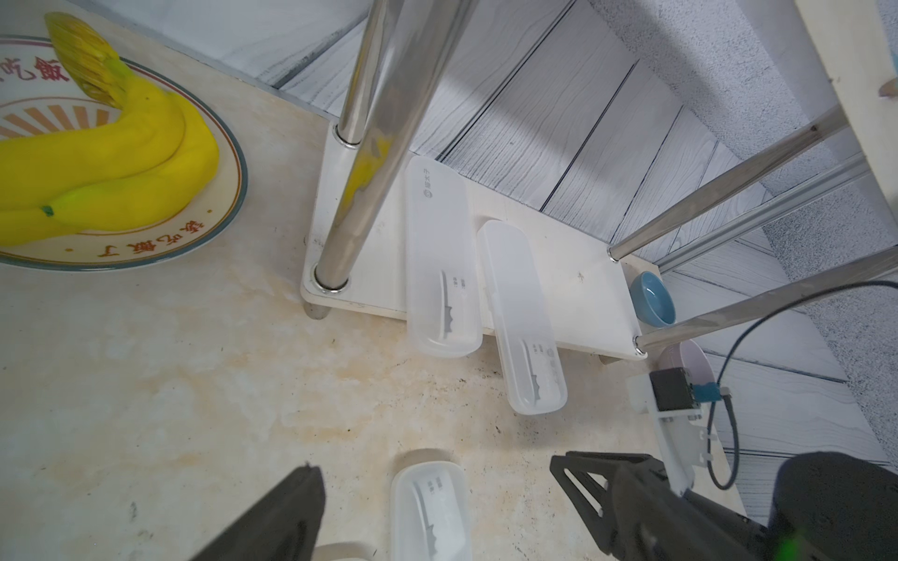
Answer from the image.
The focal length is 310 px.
Question: Report the distance the banana seen at column 122, row 160 lies ahead of the fingertips along the gripper's heading. I need it in cm. A rough figure will do. Use a full sentence.
Answer: The fingertips would come level with the banana seen at column 122, row 160 after a forward move of 17 centimetres.

Question: Which side of the fingers is the banana seen at column 122, row 160 on, and how far over (cm)? A rough figure will do. Use a full sentence.
Answer: The lateral offset of the banana seen at column 122, row 160 from the gripper fingertips is 23 centimetres to the left.

Question: Along the gripper frame's vertical axis, how far is the banana seen at column 122, row 160 from where the gripper points (cm)? A rough figure will do. Use a full sentence.
Answer: The up/down offset of the banana seen at column 122, row 160 from the tool axis, in the end effector's frame, is 7 centimetres up.

